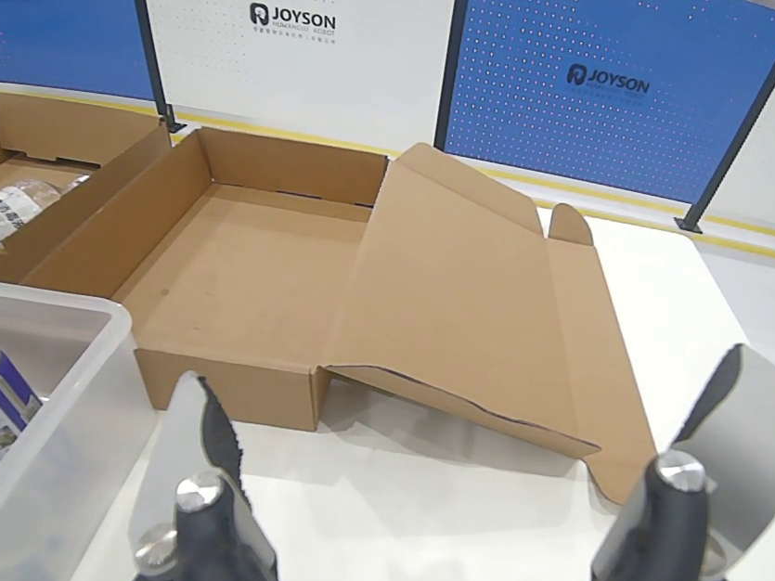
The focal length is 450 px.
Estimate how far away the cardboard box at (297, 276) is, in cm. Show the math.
Physical size ~ 48.4 cm
Edge pixels: (75, 231), (623, 344)
Size in the image = sqrt((623 - 75)**2 + (344 - 231)**2) = 560 px
Depth = focal length * physical size / size in the image = 450 * 48.4 / 560 = 38.9 cm
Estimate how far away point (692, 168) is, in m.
2.35
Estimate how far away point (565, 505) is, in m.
0.31
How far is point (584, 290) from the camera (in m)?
0.48
